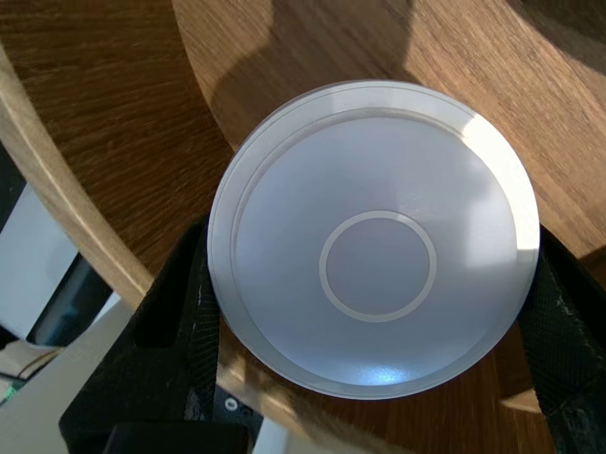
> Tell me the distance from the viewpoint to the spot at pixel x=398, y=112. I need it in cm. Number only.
8
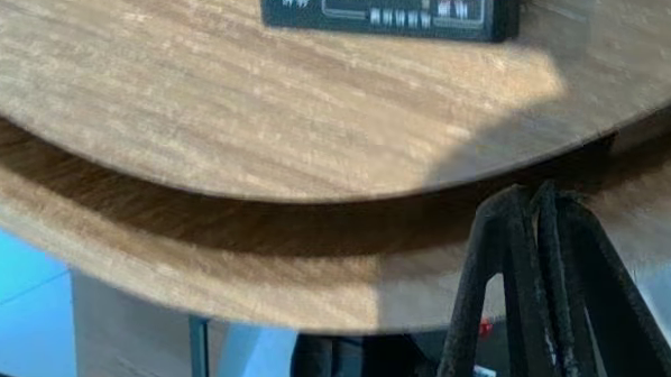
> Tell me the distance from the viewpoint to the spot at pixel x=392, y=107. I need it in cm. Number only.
15
